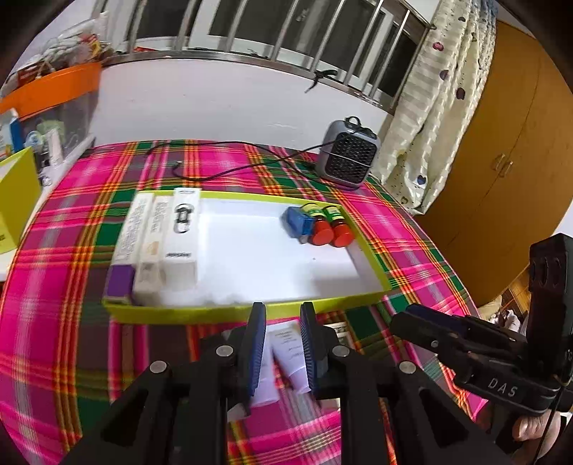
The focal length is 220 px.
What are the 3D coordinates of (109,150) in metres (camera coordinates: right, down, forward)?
(-0.374, -0.215, 0.323)

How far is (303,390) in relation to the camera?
0.466 feet

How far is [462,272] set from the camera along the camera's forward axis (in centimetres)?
87.4

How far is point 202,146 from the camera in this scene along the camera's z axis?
0.406 m

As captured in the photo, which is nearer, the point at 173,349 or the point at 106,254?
the point at 173,349

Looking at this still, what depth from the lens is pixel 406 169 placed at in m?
0.766

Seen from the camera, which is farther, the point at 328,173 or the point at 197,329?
the point at 328,173

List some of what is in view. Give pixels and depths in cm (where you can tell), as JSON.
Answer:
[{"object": "yellow-green tray", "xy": [233, 315], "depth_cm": 17.1}, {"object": "white tube", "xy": [290, 352], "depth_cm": 16.4}, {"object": "black cable", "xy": [215, 176]}, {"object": "small blue box", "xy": [295, 222], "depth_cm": 27.3}, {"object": "grey heater", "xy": [349, 154], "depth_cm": 39.3}, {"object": "wooden cupboard", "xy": [501, 161]}]

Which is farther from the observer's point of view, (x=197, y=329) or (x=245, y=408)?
(x=197, y=329)

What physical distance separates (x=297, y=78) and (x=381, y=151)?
46.8 cm

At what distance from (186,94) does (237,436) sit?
706 millimetres

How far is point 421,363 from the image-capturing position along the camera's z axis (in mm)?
201

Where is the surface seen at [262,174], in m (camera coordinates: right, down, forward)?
(-0.039, -0.139, 0.382)

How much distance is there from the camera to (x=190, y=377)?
2.62 inches

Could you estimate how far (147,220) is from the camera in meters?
0.186

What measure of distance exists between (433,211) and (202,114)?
115.8cm

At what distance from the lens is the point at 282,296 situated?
0.216 metres

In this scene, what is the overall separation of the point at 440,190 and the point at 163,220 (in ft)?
3.150
